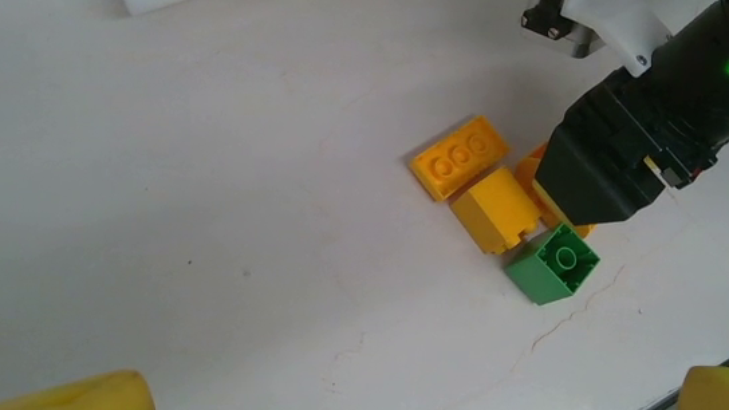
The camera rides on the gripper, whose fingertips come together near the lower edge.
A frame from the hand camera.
Along the approach vector, what's the offset from the TCP to the orange lego at [456, 160]? Report lengths in inches.
9.5 in
What is the distance that the fingertips are from the green brick? Report lengths in inches.
8.9 in
Should you shift left or right to be lined up with the orange lego at [456, 160]?
Right
